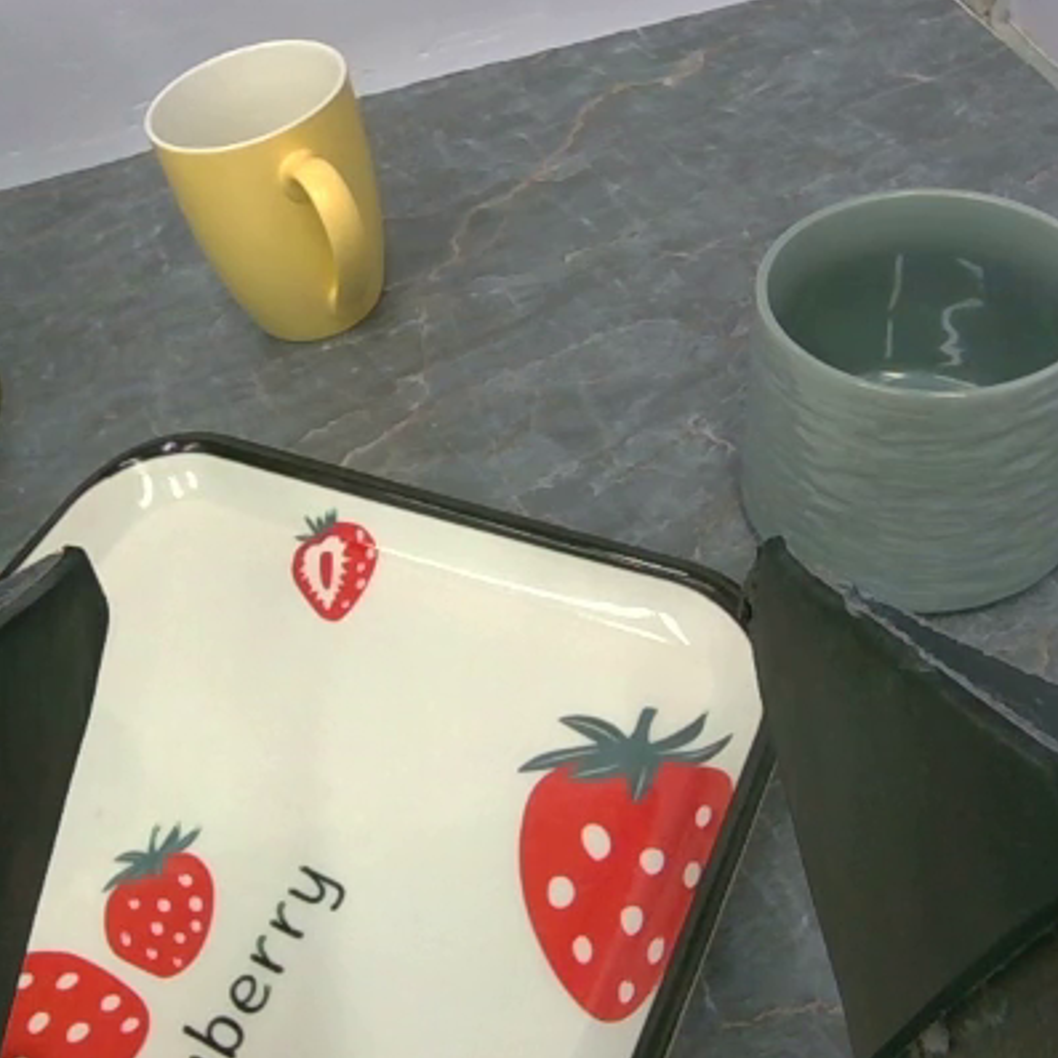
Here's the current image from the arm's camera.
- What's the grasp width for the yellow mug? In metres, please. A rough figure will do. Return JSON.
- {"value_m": 0.07}
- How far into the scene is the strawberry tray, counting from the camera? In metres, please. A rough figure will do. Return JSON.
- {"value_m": 0.33}
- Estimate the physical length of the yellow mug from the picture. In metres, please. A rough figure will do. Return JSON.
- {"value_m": 0.12}
